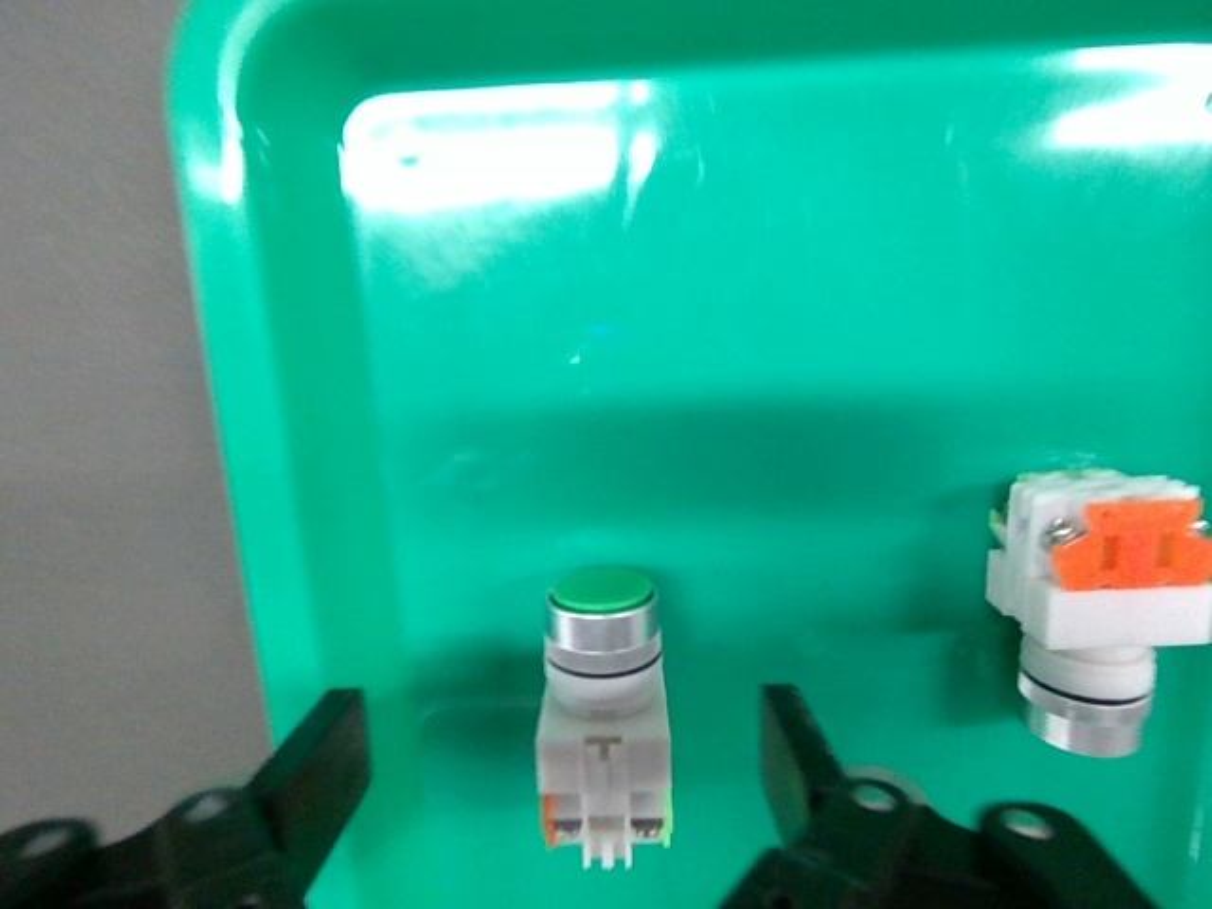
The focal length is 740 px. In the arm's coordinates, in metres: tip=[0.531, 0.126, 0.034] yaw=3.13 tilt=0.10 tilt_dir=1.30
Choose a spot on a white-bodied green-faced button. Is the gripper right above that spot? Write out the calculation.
White-bodied green-faced button: pixel (603, 730)
Going straight down, the gripper lands at: (565, 740)
Gap right in the image ≈ 0.008 m
Gap up in the image ≈ 0.003 m
Image right, in the arm's axes = (cos(yaw), sin(yaw)) = (cos(3.13), sin(3.13)) = (-1.000, 0.012)
Image up, in the arm's axes = (-sin(yaw), cos(yaw)) = (-0.012, -1.000)
Move = gap right × image right + gap up × image up = 0.008 × (-1.000, 0.012) + 0.003 × (-0.012, -1.000) = (-0.008, -0.003) m
Goal = tip + move = (0.531, 0.126) + (-0.008, -0.003) = (0.523, 0.123) m
Distance to move = √((-0.008)² + (-0.003)²) = 0.009 m
Lined up (within 0.02 m)? 0.009 < 0.02, so yes
